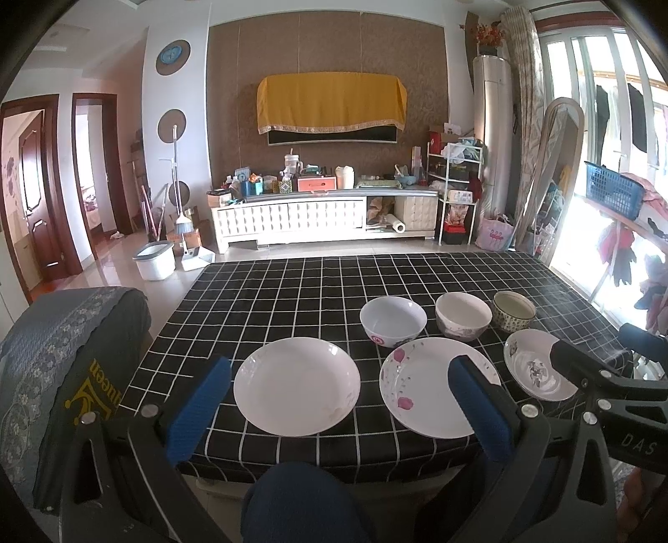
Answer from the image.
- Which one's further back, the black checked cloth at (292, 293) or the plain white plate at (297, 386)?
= black checked cloth
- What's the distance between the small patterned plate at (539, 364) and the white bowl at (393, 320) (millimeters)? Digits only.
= 306
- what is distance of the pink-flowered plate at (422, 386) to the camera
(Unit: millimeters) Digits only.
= 343
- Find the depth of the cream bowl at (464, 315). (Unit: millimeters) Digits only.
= 460
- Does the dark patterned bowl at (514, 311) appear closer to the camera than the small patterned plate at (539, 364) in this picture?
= no
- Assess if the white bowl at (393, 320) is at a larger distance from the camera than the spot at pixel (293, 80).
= no
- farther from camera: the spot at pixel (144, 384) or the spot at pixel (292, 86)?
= spot at pixel (292, 86)
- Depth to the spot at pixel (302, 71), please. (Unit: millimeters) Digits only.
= 1536
